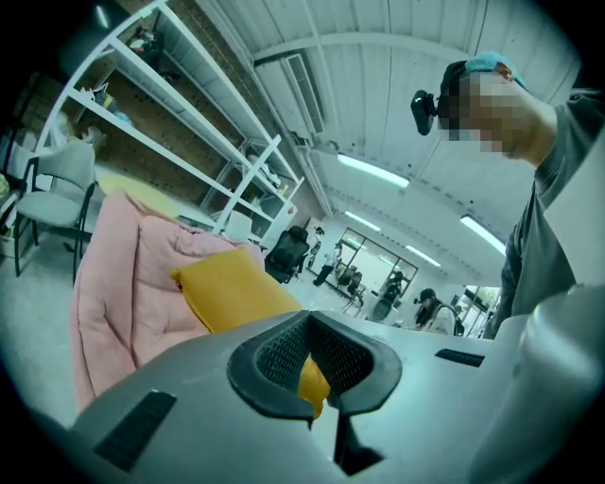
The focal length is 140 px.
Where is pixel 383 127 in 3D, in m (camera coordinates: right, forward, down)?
(1.069, 1.575, -1.634)

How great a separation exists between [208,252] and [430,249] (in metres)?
4.893

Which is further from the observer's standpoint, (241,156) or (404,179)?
(404,179)

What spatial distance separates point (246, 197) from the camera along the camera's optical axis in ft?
6.977

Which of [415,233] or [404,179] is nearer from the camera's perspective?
[404,179]

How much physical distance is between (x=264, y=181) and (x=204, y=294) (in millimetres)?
2044

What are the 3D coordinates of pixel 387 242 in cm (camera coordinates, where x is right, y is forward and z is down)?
(317.8, 534.4, 3.9)

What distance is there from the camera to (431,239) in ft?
10.939

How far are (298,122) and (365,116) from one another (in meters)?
1.097

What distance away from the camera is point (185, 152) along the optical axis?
1329 mm

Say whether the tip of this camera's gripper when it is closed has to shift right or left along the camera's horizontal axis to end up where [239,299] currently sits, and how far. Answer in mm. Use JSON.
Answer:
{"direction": "left", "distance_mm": 124}

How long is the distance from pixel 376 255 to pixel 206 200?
5713 millimetres

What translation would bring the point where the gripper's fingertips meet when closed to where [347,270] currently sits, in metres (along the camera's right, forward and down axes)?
(1.556, 5.426, 1.120)

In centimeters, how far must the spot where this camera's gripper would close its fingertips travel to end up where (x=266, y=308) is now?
15.2

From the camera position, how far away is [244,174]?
1.708 meters

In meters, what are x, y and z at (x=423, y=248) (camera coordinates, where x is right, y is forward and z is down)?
(3.495, 3.634, 0.201)

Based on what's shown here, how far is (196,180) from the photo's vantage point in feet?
5.427

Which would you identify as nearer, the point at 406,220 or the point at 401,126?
the point at 401,126

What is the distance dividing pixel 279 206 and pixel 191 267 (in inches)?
101.43

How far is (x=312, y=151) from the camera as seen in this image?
2.901 m

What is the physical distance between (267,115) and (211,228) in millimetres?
2112

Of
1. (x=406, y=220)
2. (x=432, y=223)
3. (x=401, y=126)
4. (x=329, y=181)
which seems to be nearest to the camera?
(x=401, y=126)

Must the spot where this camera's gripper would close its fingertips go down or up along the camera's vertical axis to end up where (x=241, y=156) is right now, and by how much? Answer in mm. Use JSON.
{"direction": "up", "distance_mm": 1051}

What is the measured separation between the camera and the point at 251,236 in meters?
2.441

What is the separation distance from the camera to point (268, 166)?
2.549 metres

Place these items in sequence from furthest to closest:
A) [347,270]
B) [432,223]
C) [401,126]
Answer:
[347,270], [432,223], [401,126]

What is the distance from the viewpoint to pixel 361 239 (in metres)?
5.668
